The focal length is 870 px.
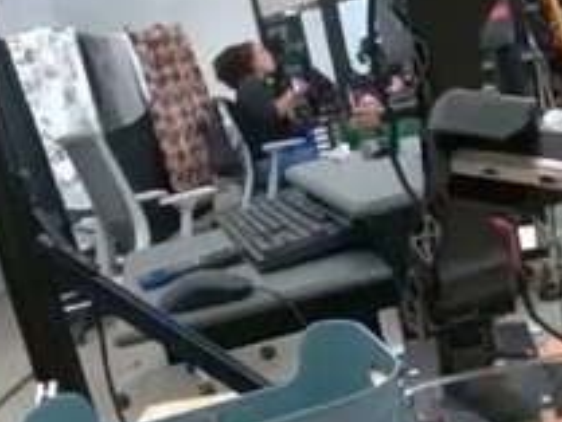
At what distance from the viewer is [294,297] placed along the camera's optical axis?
1029 millimetres

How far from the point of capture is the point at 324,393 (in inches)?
27.06

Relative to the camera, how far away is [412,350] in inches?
30.35

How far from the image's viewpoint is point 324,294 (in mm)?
1029

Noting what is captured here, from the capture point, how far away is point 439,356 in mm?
734

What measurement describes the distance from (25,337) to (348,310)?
0.417m

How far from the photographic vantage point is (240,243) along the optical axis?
128.4 centimetres

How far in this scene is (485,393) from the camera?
656mm

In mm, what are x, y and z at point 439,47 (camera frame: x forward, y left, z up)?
(608, -107, 110)

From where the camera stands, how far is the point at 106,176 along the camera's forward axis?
3332mm

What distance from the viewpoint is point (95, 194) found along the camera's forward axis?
132.63 inches

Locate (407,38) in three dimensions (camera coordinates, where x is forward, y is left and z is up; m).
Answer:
(0.612, -0.086, 0.116)

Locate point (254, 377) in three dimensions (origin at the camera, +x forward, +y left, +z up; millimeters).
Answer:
(752, 24, -147)
